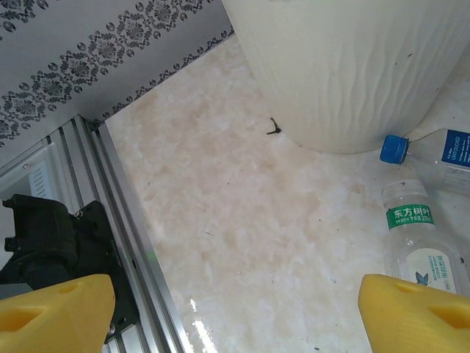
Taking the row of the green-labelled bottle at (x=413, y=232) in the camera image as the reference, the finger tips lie below it.
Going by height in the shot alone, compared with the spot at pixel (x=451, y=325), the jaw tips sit higher.
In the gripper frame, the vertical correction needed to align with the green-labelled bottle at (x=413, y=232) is 8.5 cm down.
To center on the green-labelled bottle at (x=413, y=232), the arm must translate right.
